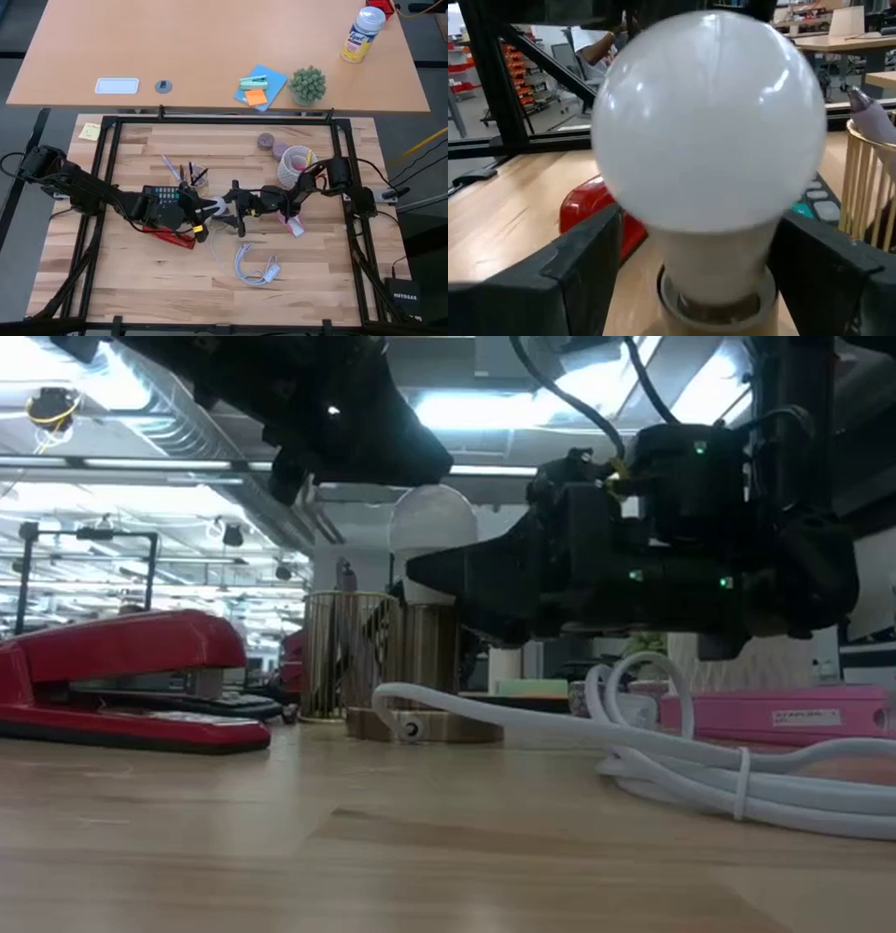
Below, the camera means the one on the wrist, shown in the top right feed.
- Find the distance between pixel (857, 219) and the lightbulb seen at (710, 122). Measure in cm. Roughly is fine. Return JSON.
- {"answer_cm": 15}
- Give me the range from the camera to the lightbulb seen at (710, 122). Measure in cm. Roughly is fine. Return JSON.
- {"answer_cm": 6}
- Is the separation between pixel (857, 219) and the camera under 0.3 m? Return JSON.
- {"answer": true}
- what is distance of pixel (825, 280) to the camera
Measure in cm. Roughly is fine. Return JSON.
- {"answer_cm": 7}
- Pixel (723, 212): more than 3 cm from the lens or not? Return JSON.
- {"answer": true}
